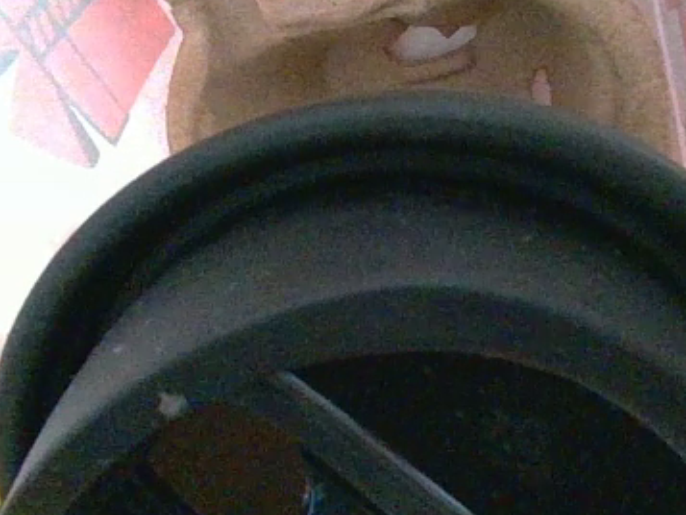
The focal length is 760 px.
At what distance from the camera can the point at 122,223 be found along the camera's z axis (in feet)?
0.234

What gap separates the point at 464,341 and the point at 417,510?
0.019 m

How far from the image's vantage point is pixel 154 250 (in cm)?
7.4

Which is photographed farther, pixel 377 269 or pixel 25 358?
pixel 25 358

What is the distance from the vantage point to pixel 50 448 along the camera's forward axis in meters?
0.062

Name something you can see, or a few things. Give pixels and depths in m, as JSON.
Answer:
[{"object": "takeout coffee", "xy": [427, 344], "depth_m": 0.054}]

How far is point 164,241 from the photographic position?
73mm

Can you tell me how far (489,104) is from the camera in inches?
2.52

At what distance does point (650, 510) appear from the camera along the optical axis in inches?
2.54

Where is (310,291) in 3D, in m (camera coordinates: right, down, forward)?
(-0.002, 0.002, 0.055)

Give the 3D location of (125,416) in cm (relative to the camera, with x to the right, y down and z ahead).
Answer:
(-1.6, 1.2, 5.9)

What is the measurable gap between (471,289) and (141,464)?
0.037 meters

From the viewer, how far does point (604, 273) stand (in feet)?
0.194

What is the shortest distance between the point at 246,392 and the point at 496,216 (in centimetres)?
2.4

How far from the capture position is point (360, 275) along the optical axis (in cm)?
5.5

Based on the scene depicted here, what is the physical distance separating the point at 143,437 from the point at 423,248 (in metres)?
0.026
